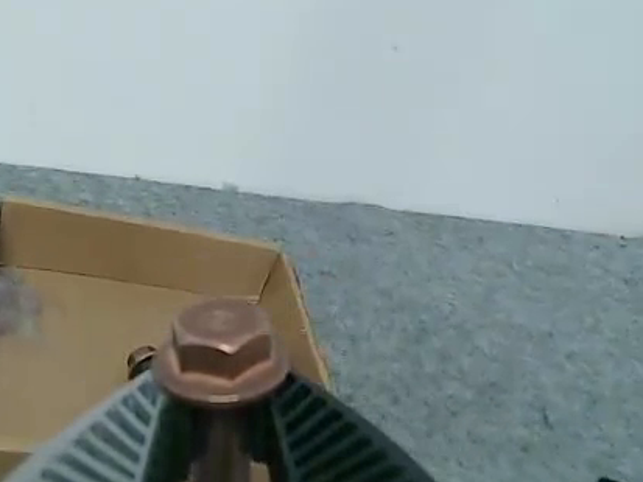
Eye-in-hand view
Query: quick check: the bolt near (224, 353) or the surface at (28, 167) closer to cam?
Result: The bolt near (224, 353)
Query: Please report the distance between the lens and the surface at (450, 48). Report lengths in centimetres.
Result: 50.7 cm
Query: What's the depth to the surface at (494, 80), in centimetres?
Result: 53.6 cm
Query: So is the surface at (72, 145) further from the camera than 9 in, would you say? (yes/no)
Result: Yes
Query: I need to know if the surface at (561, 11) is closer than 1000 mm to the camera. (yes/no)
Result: Yes
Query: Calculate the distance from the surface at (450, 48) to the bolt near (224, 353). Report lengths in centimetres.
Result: 44.2 cm
